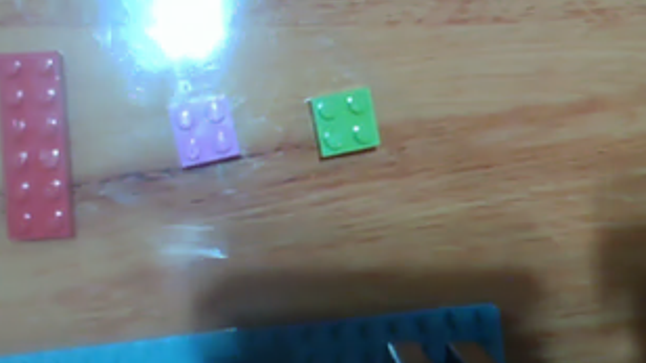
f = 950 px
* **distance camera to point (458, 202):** 26.7 cm.
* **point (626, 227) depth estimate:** 27.4 cm.
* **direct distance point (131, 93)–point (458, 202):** 9.5 cm.
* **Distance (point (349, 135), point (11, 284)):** 9.9 cm.
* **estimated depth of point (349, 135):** 25.2 cm.
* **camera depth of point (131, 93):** 25.3 cm.
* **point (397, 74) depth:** 26.3 cm.
